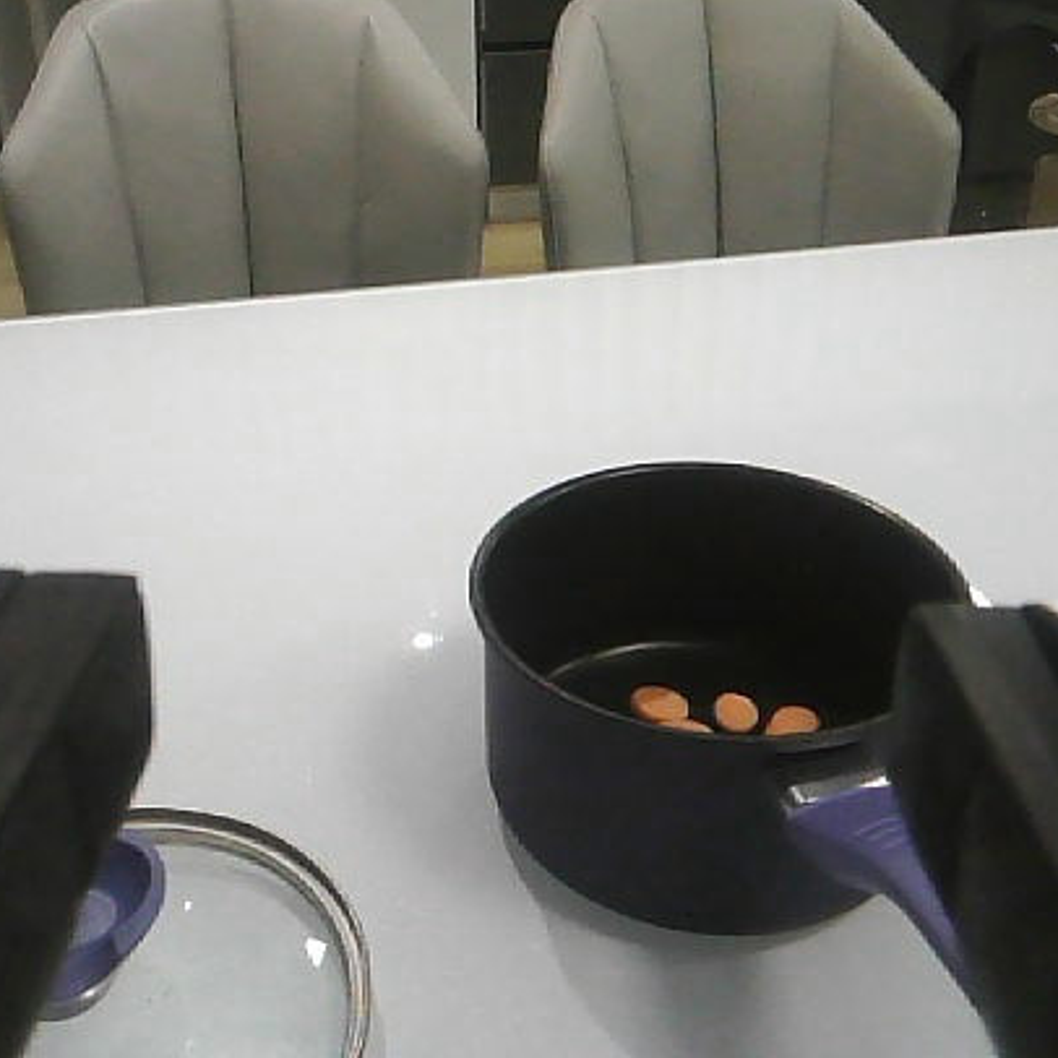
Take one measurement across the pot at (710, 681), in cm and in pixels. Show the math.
Actual span ≈ 17.2 cm
Opposite edges: (615, 910), (755, 471)
Apparent span = sqrt((755 - 615)^2 + (910 - 471)^2) = 461 px
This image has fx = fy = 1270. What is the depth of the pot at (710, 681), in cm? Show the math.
Distance from the camera = focal length * actual span / apparent span = 1270 * 17.2 / 461 = 47.4 cm
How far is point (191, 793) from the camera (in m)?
0.47
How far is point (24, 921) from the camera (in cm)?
8.1
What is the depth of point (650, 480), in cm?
50.9
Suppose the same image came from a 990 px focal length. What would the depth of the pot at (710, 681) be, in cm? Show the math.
Distance from the camera = focal length * actual span / apparent span = 990 * 17.2 / 461 = 36.9 cm
